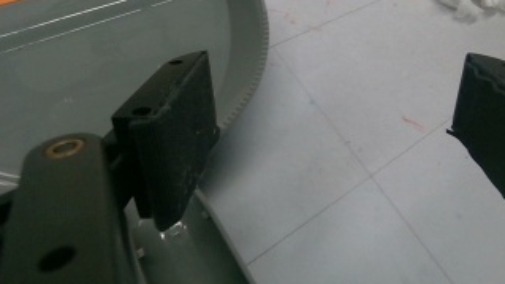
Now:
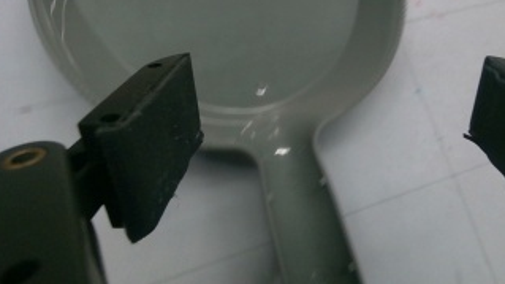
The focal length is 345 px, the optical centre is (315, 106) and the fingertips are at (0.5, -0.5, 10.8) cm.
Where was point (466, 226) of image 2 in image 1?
[398, 225]
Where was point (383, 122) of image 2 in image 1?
[283, 142]
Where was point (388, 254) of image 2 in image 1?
out of view
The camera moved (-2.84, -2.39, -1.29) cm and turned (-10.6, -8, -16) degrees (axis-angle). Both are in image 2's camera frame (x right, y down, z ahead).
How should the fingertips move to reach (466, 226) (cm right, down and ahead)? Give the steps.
Same point in image 1: (398, 225)
Lens distortion: small
Without the rotation = (398, 225) rotated by (10.6, 8, 16) degrees = (417, 185)
Shift in x = 417 - 466 = -49 px
Pixels from centre = 417 - 315 = 102 px
Depth = (focal length × move right - pixels from centre × move ahead) / shift = (345 × (-2.84) - 102 × (-1.29)) / (-49) = (-979.8 - (-131.58)) / (-49) = -848.22 / (-49) = 17.3 cm
Right of the camera = (x - centre x) × depth / focal length = (466 - 315) × 17.3 / 345 = 7.6 cm
Down from the camera = (y - centre y) × depth / focal length = (226 - 106) × 17.3 / 345 = 6.0 cm
Offset = (right, down, depth) - fingertips = (7.6, 6.0, 17.3) - (0.5, -0.5, 10.8) = (7.1, 6.5, 6.5) cm
Between the fingers? no
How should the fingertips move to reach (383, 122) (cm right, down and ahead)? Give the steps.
Same point in image 1: (283, 142)
Lens distortion: small
Without the rotation = (283, 142) rotated by (10.6, 8, 16) degrees = (331, 75)
Shift in x = 331 - 383 = -52 px
Pixels from centre = 331 - 315 = 16 px
Depth = (focal length × move right - pixels from centre × move ahead) / shift = (345 × (-2.84) - 16 × (-1.29)) / (-52) = (-979.8 - (-20.64)) / (-52) = -959.16 / (-52) = 18.4 cm
Right of the camera = (x - centre x) × depth / focal length = (383 - 315) × 18.4 / 345 = 3.6 cm
Down from the camera = (y - centre y) × depth / focal length = (122 - 106) × 18.4 / 345 = 0.9 cm
Offset = (right, down, depth) - fingertips = (3.6, 0.9, 18.4) - (0.5, -0.5, 10.8) = (3.1, 1.4, 7.6) cm
Between the fingers? no
